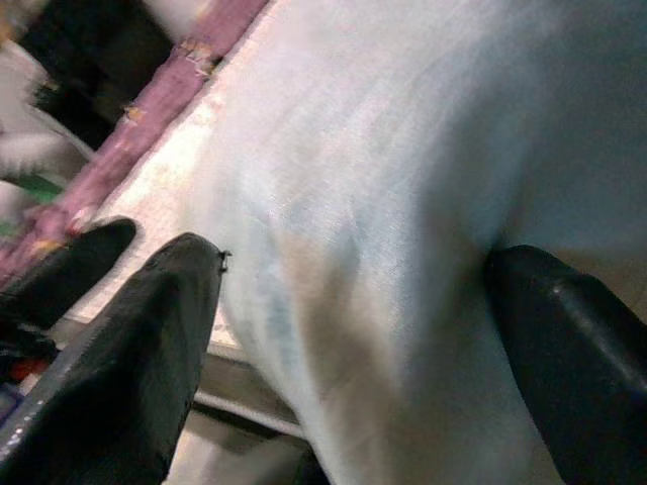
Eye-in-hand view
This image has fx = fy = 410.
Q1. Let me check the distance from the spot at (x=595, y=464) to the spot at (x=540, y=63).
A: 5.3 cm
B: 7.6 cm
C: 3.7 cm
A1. B

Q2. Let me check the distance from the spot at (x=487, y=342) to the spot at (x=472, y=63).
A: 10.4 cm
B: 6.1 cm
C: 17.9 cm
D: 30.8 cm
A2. B

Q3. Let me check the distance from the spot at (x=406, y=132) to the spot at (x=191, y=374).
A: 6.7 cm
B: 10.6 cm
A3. A

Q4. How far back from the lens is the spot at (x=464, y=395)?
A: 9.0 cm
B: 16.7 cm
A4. A

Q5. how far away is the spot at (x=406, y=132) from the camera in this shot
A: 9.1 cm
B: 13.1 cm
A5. A

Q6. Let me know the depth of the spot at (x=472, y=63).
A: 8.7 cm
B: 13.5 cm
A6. A

